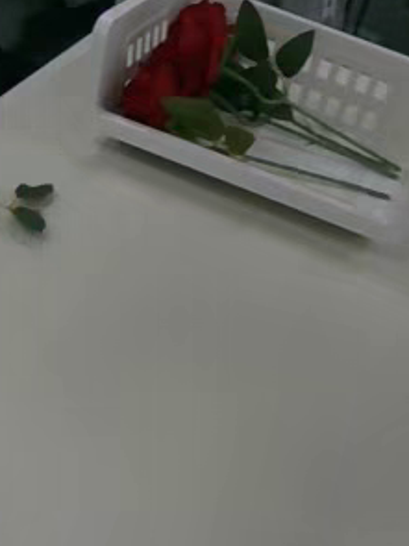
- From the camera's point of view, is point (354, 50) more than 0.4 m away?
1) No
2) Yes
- 2)
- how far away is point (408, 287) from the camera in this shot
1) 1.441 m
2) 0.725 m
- 2)
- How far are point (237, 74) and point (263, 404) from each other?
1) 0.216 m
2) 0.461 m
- 2)
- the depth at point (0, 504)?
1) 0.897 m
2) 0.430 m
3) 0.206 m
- 2)
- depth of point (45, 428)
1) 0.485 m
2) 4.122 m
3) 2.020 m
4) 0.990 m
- 1)
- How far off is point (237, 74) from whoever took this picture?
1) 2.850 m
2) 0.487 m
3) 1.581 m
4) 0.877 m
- 4)
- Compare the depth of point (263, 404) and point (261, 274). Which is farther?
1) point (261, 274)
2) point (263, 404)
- 1)
